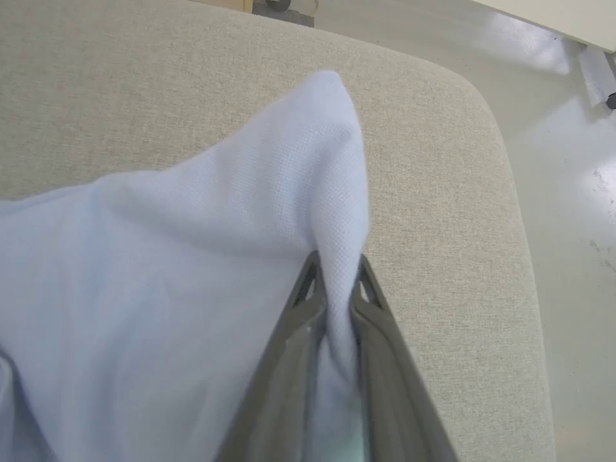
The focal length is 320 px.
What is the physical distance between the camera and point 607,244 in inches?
31.91

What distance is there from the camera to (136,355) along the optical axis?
0.133 m

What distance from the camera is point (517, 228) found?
0.292m

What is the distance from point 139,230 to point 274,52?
22.0 centimetres

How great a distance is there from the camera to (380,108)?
290mm

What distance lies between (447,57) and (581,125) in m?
0.495

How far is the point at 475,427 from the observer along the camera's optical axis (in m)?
0.220

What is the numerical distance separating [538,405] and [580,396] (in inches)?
24.79

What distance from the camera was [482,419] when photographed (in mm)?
223

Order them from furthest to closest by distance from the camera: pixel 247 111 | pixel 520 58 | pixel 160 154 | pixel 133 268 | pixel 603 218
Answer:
pixel 520 58 → pixel 603 218 → pixel 247 111 → pixel 160 154 → pixel 133 268

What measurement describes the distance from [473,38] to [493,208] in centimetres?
94.4

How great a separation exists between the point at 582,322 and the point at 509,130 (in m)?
0.531

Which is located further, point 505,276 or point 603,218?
point 603,218

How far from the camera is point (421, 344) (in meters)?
0.227

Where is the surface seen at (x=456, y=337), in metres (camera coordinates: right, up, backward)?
(0.114, -0.082, -0.237)

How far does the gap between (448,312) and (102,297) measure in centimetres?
22.5

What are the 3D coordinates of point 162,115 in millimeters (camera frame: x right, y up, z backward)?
(-104, 83, -231)

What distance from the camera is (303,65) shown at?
0.287m

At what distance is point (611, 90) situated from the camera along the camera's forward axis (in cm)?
103.7

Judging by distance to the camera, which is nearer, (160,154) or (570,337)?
(160,154)

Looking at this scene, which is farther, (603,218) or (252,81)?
(603,218)

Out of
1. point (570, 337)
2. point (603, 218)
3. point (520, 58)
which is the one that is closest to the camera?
point (570, 337)

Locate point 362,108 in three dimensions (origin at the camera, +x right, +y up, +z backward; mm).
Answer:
(50, 111, -284)
